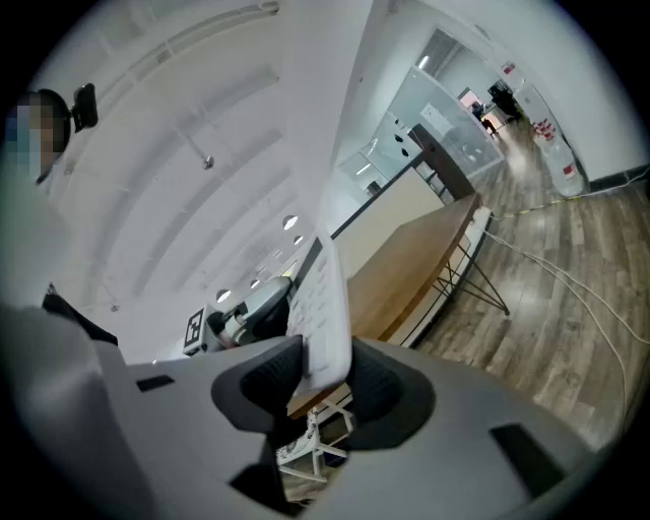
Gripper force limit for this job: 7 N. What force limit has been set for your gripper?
The gripper force limit is 7 N.
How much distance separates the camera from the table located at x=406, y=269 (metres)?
approximately 0.51 m
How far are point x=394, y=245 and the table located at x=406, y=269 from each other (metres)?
approximately 0.33 m
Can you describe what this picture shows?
A tilted fisheye view of an indoor room shows a white object between the dark gripper fingers, with a brown wooden table, a wood-look floor and glass partitions beyond.
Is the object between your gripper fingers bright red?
No, it's white.
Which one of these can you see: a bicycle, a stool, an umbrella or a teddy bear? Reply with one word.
Stool
